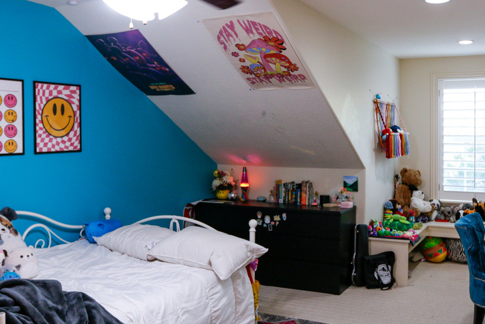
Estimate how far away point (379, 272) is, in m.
4.559
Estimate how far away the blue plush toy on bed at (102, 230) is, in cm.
370.3
